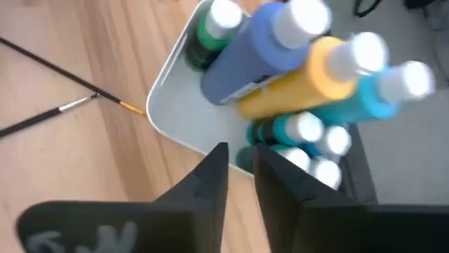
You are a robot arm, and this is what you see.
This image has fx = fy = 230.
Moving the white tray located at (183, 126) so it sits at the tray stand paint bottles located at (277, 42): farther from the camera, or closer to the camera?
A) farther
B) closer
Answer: B
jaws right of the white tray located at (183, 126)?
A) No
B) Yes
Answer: B
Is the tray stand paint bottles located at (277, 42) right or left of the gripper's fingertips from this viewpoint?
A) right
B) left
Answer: A
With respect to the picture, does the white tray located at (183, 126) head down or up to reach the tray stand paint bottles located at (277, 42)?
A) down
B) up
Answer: B
